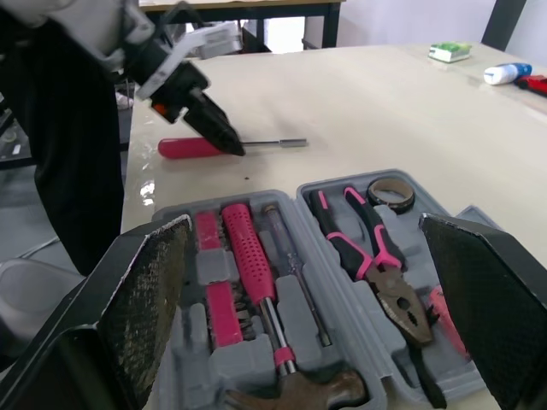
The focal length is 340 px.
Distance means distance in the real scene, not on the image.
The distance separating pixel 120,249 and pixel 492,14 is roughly 1.056 meters.
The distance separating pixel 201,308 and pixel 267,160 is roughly 0.211 meters.
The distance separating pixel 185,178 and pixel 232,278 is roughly 0.159 meters.
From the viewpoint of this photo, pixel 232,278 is 0.234 meters away.
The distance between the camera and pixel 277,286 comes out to 0.232 meters.
